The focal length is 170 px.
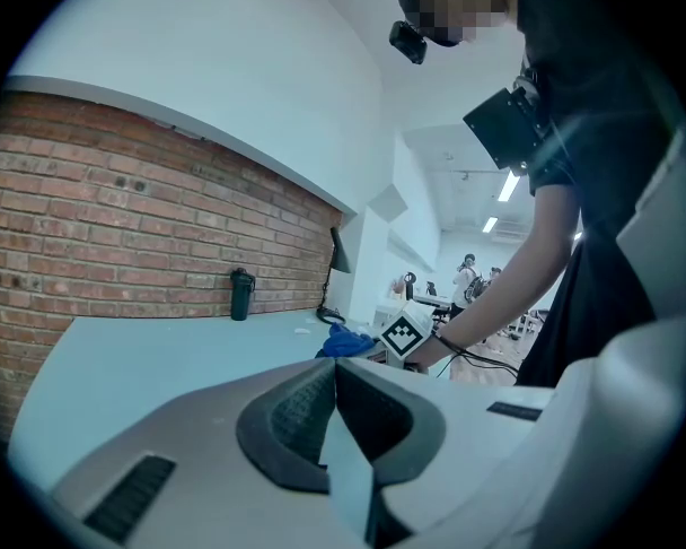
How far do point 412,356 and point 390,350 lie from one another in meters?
0.056

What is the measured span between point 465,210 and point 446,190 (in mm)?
1119

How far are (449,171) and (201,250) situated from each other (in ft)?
12.531

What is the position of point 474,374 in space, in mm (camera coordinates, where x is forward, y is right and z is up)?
(1947, 1933, -1471)

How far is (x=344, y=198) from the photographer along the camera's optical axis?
0.940 m

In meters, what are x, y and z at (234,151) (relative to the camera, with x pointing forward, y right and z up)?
(0.532, -0.446, 0.506)

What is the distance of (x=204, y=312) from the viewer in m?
0.565

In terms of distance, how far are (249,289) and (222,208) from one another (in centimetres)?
35.0

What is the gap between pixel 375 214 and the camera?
118.9 centimetres

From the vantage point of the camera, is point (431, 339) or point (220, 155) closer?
point (431, 339)

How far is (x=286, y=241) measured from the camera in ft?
2.765

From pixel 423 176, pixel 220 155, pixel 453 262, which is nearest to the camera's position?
pixel 220 155

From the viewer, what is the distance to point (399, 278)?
2697mm

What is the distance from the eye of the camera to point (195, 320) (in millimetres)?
520

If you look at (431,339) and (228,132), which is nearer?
(431,339)

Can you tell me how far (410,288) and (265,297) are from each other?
2.283 metres

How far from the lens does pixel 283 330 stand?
662mm

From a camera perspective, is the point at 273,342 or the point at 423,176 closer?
the point at 273,342

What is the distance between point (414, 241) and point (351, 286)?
180.8 centimetres

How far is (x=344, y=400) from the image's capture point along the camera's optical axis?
0.095 metres

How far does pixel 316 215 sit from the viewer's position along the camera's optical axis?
980mm

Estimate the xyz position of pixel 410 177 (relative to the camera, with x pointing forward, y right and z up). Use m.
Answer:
(1.283, 0.577, 0.820)

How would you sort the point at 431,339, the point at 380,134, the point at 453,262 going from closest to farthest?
the point at 431,339, the point at 380,134, the point at 453,262
